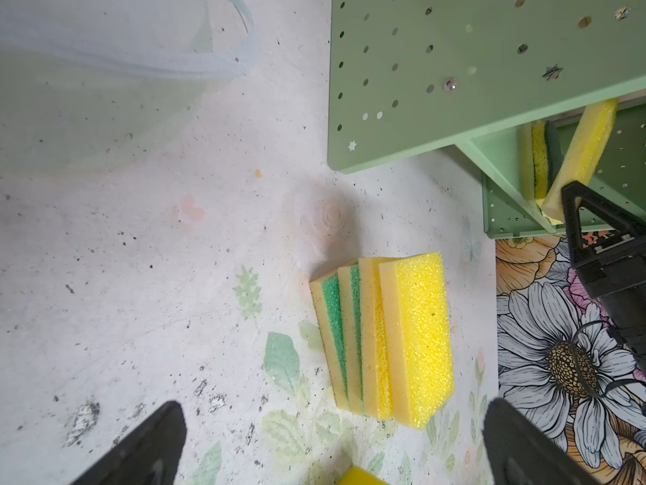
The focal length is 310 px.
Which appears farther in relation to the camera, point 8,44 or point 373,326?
point 373,326

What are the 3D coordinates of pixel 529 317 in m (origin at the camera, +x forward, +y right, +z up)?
(0.701, 0.485, -0.165)

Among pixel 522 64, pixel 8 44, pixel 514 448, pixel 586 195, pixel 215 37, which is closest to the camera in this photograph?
pixel 514 448

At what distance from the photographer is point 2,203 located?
0.142 m

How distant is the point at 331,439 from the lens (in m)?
0.276

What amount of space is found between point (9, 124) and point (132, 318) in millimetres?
99

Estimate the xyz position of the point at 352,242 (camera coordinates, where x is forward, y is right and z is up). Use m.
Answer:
(0.316, 0.030, 0.000)

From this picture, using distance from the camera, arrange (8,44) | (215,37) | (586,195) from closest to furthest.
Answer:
1. (8,44)
2. (215,37)
3. (586,195)

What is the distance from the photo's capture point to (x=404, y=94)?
24.1 centimetres

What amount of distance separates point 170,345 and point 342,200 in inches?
7.50

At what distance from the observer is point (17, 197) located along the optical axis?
0.476ft

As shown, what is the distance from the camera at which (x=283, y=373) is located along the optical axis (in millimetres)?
243

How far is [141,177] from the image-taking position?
0.182m

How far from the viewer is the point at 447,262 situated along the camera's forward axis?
1.612ft

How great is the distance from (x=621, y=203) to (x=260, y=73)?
619 millimetres

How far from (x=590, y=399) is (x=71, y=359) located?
849 mm

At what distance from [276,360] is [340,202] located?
0.149 meters

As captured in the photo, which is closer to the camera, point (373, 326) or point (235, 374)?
point (235, 374)

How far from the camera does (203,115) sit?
211 mm

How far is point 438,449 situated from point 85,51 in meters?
0.535

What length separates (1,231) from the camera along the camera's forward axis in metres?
0.141

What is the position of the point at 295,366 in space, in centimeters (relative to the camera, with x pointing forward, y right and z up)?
(25.2, -2.2, -9.5)

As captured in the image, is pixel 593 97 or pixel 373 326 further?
pixel 373 326
